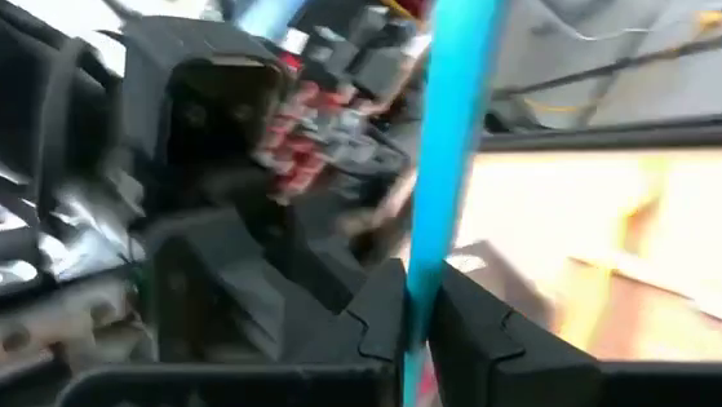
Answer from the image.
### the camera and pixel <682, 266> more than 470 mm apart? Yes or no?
no

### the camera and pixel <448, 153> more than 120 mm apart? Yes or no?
no

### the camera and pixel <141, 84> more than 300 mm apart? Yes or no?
no

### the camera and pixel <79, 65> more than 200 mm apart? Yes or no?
no

